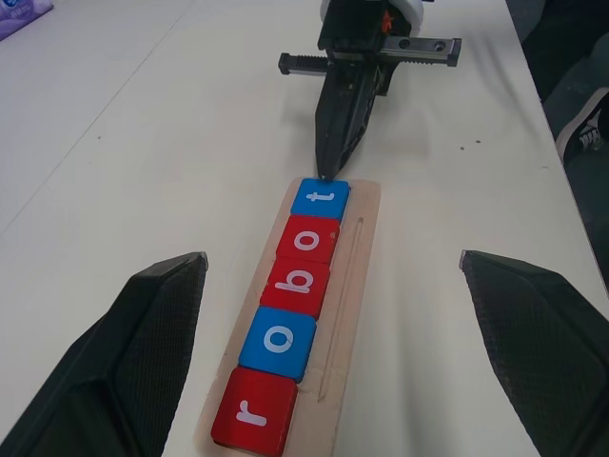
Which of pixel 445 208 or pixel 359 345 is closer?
pixel 359 345

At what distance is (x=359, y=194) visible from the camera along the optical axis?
238 millimetres

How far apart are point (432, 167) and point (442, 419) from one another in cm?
15.2

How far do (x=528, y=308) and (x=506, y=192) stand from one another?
0.173 m

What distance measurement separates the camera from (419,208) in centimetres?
22.7

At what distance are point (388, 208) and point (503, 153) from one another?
0.089 m

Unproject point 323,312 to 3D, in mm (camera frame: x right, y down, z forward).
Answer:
(9, 42, 190)

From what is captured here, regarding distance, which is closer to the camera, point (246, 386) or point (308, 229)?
point (246, 386)

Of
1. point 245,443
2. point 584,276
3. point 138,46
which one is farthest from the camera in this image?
point 138,46

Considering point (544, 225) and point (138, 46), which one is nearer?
point (544, 225)

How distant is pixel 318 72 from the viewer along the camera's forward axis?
0.258 m

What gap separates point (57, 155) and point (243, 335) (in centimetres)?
26.2

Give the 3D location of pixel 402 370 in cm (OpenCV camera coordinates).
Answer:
(4.5, 6.5, 17.2)

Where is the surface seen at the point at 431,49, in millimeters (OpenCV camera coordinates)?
(71, -102, 209)

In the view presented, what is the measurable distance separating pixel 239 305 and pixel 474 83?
247 millimetres

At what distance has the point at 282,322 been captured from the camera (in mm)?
185

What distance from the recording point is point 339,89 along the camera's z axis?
0.779ft

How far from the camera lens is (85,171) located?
30.7 cm

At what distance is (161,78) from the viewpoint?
384 millimetres

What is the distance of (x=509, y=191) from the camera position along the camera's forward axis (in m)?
0.226

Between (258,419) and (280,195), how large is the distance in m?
0.139

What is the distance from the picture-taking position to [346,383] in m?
0.171

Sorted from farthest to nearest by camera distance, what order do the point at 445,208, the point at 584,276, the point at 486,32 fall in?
the point at 486,32, the point at 445,208, the point at 584,276
